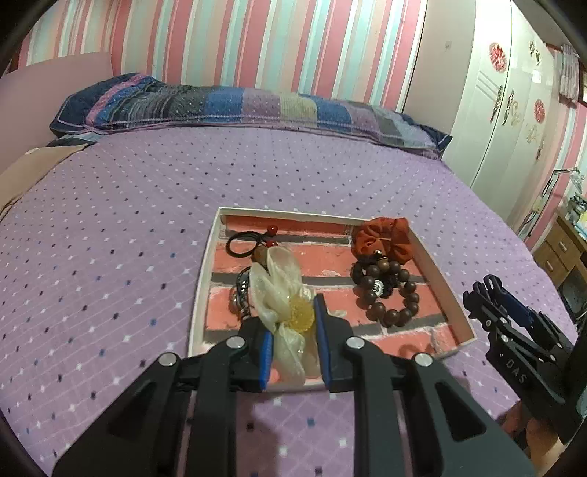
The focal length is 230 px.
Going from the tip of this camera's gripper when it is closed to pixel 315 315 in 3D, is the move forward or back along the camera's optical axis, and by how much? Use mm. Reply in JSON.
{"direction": "back", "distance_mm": 31}

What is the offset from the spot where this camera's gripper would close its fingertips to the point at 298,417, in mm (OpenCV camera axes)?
(4, 120, 24)

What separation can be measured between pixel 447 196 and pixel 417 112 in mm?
1021

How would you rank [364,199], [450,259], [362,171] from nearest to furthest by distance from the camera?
[450,259]
[364,199]
[362,171]

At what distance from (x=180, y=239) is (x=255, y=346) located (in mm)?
272

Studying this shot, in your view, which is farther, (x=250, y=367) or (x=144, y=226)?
(x=144, y=226)

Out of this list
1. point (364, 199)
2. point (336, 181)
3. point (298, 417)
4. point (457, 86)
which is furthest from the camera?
point (457, 86)

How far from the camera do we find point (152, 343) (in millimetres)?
179

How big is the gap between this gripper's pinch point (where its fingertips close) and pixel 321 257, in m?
0.193

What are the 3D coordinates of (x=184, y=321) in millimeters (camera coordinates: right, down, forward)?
(-115, 85, 208)

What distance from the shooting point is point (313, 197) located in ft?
1.473

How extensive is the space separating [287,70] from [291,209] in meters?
1.337

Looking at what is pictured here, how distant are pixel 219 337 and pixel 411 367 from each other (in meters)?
0.191

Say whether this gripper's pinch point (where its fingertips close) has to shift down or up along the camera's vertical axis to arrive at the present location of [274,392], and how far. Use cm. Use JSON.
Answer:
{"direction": "down", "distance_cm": 10.1}

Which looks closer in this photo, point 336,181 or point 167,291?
point 167,291

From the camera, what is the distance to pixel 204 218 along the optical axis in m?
0.341

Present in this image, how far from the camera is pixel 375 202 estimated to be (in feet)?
1.583

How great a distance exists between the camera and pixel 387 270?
11.36 inches

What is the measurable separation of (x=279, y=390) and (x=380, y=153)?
3.018 feet

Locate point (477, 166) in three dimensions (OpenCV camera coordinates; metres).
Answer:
(1.248, -0.506, 1.096)

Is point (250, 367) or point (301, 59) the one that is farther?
point (301, 59)

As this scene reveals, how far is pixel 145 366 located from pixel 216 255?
0.554 feet

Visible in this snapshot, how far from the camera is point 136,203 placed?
347mm

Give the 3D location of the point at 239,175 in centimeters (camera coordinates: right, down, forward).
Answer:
(-11.9, -14.3, 47.1)

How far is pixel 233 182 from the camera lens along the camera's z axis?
1.451 ft

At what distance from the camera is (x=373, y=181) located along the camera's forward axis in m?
0.580

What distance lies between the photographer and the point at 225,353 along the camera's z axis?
6.8cm
